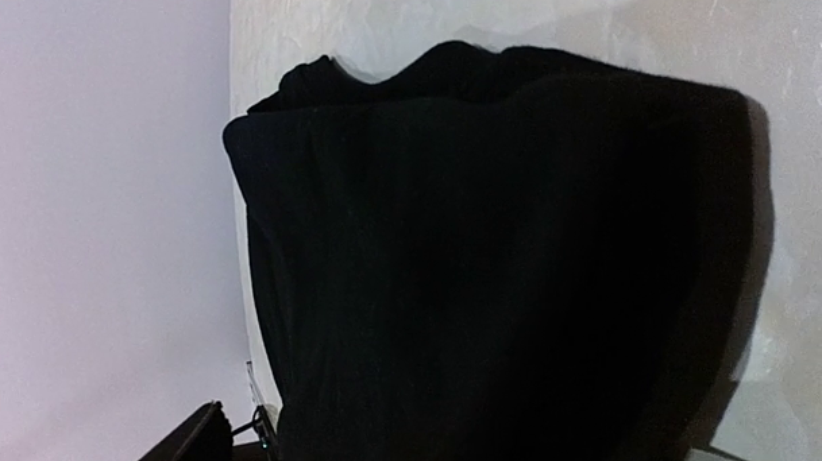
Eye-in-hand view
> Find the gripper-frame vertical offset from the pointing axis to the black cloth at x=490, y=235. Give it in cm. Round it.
3 cm up
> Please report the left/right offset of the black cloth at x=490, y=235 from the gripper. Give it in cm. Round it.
2 cm right
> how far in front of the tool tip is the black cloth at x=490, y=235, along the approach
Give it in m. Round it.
about 0.03 m
